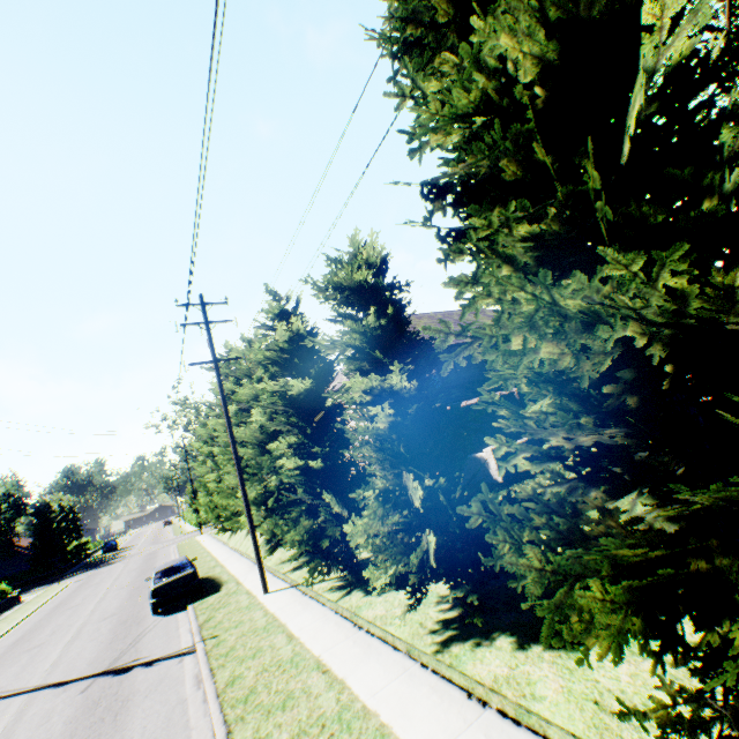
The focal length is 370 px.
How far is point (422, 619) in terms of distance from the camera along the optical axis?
8297 millimetres

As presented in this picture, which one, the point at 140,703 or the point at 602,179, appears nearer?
the point at 602,179

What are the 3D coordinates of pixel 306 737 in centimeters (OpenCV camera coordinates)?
(-96, 560, 563)

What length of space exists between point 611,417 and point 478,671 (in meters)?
4.98

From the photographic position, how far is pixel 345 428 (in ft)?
28.2

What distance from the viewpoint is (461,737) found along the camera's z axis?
4801mm

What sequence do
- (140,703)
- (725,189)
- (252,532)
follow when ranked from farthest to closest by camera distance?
(252,532) → (140,703) → (725,189)

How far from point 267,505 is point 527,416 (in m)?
14.5

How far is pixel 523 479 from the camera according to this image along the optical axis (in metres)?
15.0

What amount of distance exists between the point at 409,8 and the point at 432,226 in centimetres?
257

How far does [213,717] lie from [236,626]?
4397mm

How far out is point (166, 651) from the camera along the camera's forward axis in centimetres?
1099

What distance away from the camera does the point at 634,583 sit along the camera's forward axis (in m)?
2.92

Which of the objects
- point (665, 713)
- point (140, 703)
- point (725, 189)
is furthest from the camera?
point (140, 703)

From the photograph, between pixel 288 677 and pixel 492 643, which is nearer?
pixel 492 643

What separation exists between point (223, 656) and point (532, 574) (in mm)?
9604

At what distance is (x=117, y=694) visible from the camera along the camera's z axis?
30.2 feet

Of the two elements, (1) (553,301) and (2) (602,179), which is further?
(2) (602,179)

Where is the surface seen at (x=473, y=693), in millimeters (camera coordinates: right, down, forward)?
(1552, 4811, 5488)

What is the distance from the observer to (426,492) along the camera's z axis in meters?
7.94

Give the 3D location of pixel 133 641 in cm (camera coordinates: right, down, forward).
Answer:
(-820, 944, 1283)

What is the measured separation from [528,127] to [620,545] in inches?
150

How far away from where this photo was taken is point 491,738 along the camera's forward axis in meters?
4.65
